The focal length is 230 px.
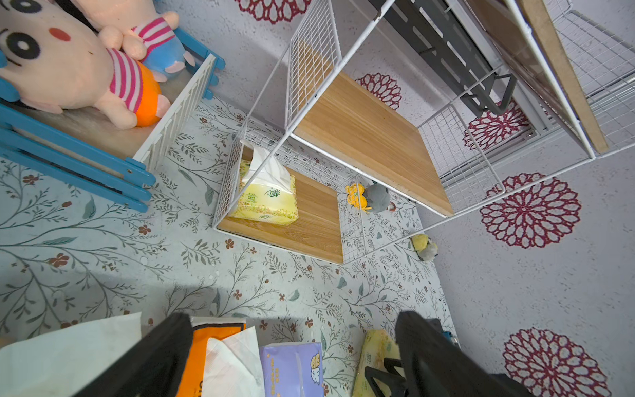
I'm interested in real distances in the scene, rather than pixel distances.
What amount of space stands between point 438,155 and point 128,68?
82.8 cm

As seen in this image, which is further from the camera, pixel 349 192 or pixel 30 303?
pixel 349 192

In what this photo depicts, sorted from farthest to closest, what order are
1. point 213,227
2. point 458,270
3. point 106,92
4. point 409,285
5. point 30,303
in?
point 458,270 → point 409,285 → point 213,227 → point 106,92 → point 30,303

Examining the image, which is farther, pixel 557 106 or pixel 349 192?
pixel 349 192

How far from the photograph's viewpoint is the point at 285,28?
463 mm

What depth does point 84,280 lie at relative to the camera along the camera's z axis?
0.250 meters

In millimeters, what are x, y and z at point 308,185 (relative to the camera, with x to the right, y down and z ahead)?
(-25, -30, 548)

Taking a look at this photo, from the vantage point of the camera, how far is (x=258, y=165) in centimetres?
36.0

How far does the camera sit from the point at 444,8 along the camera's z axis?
0.428 m

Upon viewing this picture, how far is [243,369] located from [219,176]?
0.304m

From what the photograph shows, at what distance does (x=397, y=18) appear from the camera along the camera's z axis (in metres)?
0.379

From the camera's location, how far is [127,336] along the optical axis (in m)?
0.201

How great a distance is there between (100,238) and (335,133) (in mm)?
324

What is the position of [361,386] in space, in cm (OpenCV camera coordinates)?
(7.6, 31.3, 41.8)

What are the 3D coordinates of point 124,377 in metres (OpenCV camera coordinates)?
(-0.050, 0.044, 0.056)

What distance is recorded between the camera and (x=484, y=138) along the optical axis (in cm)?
76.8

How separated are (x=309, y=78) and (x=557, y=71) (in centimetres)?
20.5

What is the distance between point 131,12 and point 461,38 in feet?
1.847

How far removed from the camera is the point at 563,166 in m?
0.689

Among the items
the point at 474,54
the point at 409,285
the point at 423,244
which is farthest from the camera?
the point at 423,244

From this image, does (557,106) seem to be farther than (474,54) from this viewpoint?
No

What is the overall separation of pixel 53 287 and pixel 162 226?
0.126 m

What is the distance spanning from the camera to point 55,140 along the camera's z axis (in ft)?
0.733
